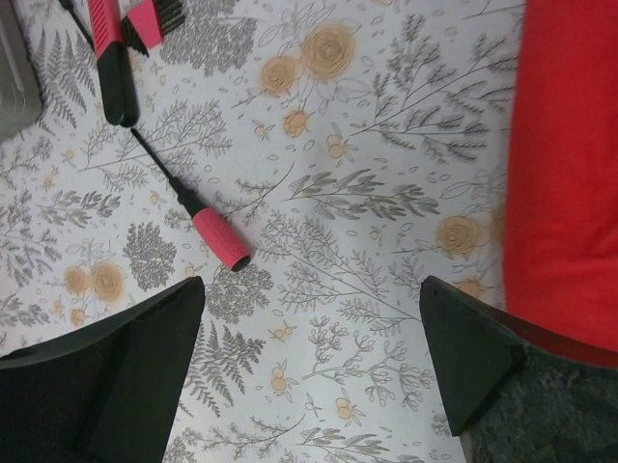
Should an alarm that triggers when the pink handle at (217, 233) is left of the gripper in the camera view stay silent?
no
Which side of the image, left or right, is farther from the red cloth at (561, 235)?
left
